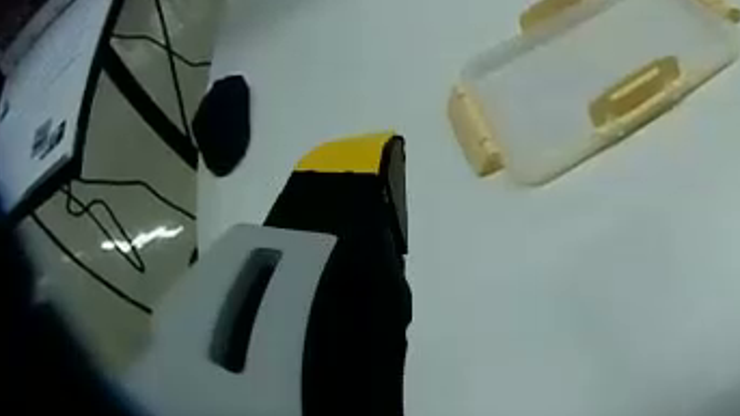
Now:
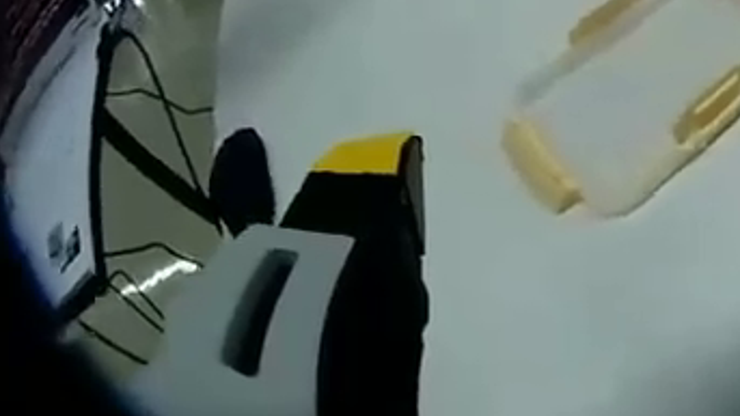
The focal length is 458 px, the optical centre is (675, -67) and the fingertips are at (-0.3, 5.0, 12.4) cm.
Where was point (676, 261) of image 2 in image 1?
[577, 235]
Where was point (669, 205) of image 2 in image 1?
[584, 181]
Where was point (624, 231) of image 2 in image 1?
[539, 199]
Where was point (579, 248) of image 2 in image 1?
[497, 211]
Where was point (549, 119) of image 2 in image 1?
[492, 93]
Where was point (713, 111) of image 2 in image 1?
[631, 100]
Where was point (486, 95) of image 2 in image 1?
[443, 68]
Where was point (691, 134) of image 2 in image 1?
[608, 120]
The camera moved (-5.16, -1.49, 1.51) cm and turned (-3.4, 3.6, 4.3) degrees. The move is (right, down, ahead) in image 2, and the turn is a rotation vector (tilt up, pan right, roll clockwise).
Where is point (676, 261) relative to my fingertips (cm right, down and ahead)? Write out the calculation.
Match in image 1: (577, 235)
Lens distortion: too large to triangulate
Depth ≈ 18.3 cm
Right of the camera ≈ 0.0 cm
Down from the camera ≈ 16.2 cm
Offset = (right, down, depth) − fingertips = (0.0, 16.2, 18.3) − (-0.3, 5.0, 12.4) = (0.3, 11.2, 5.9) cm
If I closed now, would that point be between the fingertips? no
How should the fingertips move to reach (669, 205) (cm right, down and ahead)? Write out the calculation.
Match in image 1: (584, 181)
Lens distortion: too large to triangulate
Depth ≈ 20.9 cm
Right of the camera ≈ -0.3 cm
Down from the camera ≈ 14.3 cm
Offset = (right, down, depth) − fingertips = (-0.3, 14.3, 20.9) − (-0.3, 5.0, 12.4) = (0.0, 9.3, 8.5) cm
If I closed now, would that point be between the fingertips? no
